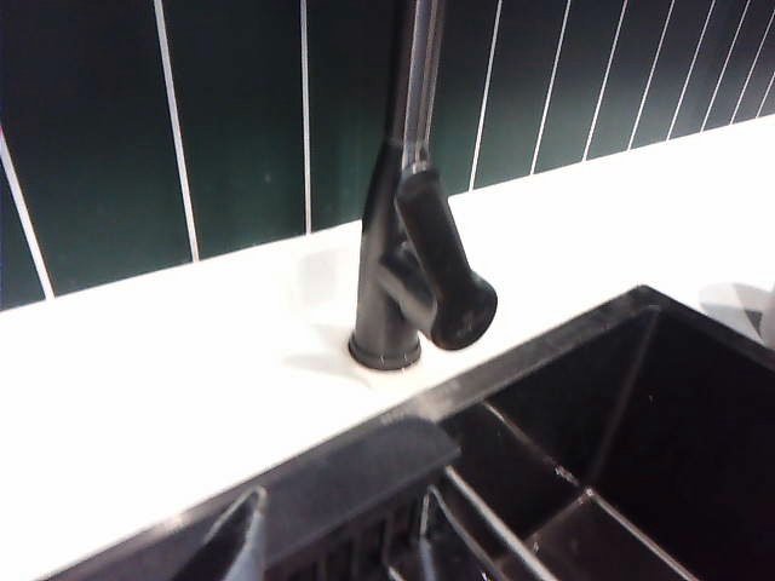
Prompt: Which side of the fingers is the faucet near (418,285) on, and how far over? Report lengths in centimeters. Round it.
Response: right by 2 cm

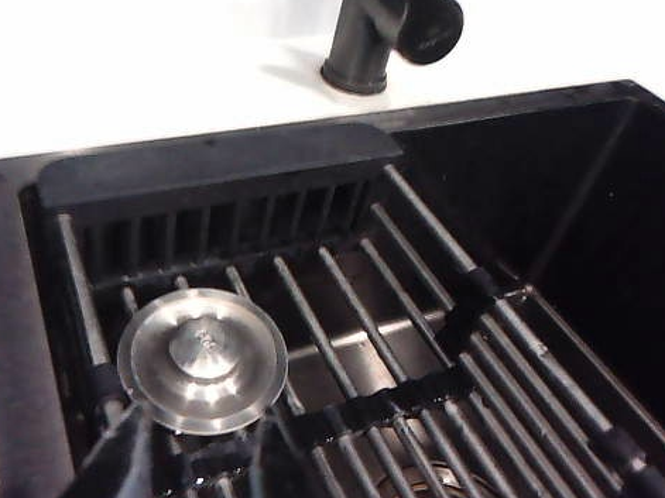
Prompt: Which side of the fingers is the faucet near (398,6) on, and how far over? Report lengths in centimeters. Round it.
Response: right by 8 cm

